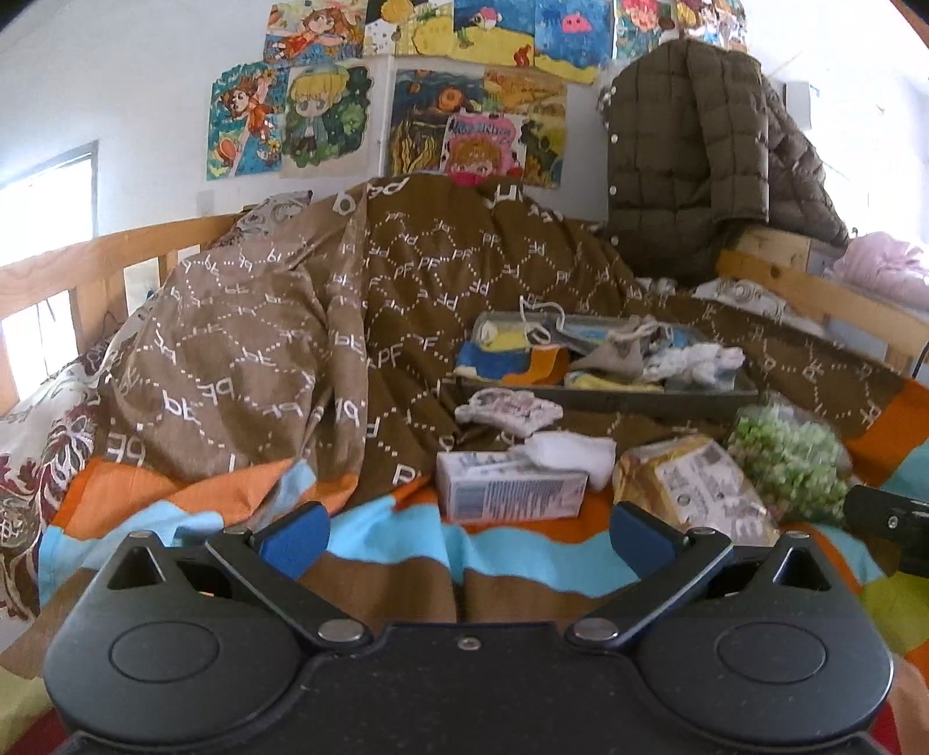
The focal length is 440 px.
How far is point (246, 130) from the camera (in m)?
1.014
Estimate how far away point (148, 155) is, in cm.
97.0
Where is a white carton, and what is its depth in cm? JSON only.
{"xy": [511, 494], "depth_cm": 32.0}
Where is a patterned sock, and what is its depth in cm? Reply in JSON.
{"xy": [508, 407], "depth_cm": 41.8}
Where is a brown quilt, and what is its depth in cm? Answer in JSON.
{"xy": [406, 279], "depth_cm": 63.3}
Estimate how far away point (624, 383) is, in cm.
48.1
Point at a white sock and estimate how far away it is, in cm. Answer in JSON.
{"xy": [571, 452], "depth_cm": 33.0}
